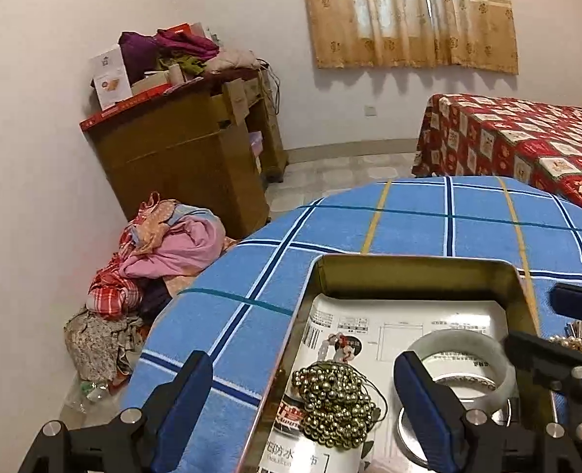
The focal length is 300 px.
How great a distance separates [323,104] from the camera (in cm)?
197.1

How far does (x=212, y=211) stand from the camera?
1.20 metres

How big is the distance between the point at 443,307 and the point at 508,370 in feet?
0.26

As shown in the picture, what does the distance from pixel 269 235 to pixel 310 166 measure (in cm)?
189.4

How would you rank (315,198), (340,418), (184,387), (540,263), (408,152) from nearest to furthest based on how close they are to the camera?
(184,387) < (340,418) < (540,263) < (315,198) < (408,152)

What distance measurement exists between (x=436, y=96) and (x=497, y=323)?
1.22 m

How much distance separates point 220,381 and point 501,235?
0.28 metres

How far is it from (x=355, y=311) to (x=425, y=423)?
145mm

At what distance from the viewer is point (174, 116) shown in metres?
0.97

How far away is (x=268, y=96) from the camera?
1.79 meters

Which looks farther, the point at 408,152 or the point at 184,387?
the point at 408,152

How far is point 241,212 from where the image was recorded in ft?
3.93

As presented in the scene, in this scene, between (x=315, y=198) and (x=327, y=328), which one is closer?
(x=327, y=328)

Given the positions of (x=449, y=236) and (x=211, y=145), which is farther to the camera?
(x=211, y=145)

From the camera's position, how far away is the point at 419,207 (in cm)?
30.9

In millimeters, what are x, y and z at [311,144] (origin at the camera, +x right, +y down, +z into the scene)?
(145, -692, 2167)

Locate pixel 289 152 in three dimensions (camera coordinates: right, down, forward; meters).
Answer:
(-0.012, -0.632, 2.206)

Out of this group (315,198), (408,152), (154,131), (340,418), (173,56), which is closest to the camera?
(340,418)

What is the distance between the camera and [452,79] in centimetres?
170.2

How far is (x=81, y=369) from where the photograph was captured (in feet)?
2.51

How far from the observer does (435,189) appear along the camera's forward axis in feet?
1.10

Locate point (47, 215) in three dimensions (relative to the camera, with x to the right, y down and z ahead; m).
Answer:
(-0.845, -0.107, 0.790)

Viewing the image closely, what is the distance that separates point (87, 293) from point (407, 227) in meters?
1.13
